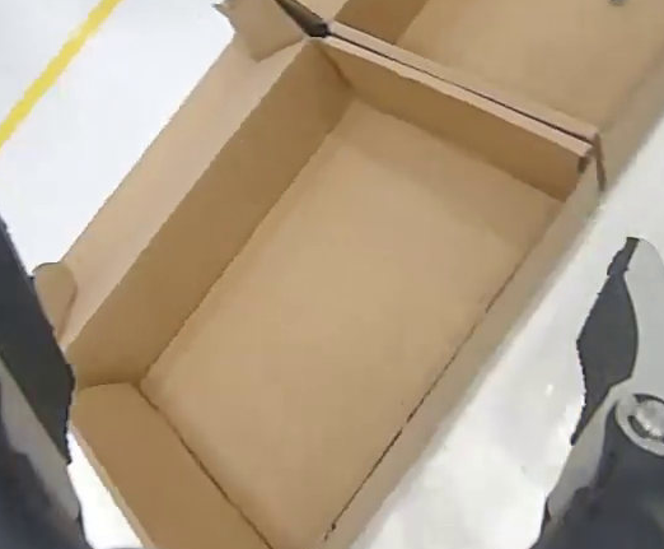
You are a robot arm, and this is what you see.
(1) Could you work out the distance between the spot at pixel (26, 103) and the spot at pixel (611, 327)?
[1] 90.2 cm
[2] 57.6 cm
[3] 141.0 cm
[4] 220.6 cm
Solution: 4
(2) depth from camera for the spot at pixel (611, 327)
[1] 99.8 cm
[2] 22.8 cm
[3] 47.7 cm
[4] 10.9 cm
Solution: 4
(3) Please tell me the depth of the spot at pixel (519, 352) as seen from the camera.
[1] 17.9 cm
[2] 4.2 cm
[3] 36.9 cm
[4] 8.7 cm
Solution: 3
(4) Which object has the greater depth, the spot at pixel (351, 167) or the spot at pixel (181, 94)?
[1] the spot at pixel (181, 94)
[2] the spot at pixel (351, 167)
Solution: 1
